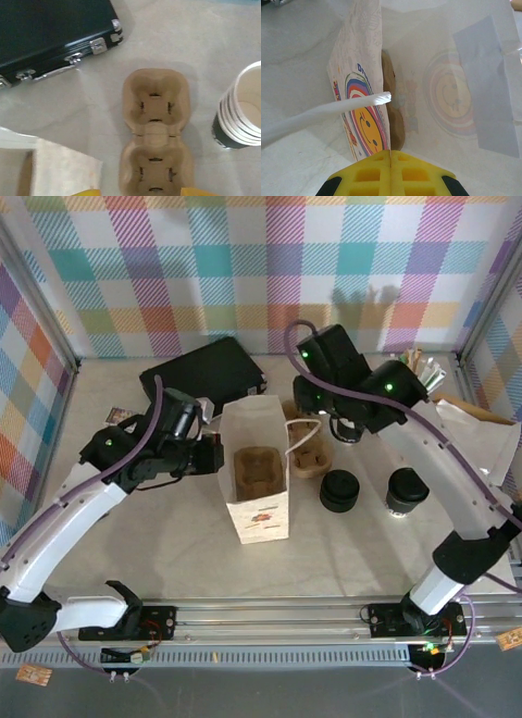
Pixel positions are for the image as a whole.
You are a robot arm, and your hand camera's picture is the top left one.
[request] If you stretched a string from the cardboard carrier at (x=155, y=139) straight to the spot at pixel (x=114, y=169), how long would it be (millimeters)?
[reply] They're about 104 mm apart.
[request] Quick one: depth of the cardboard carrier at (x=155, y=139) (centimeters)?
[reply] It's roughly 37.3 cm from the lens.
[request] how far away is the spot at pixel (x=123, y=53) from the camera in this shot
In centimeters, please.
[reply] About 51.2 cm.
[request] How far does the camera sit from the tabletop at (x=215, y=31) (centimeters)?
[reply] I'd say 51.3 cm.
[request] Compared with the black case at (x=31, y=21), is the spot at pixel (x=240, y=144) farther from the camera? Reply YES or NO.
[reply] NO
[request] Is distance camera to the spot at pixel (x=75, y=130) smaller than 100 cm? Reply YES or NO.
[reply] YES
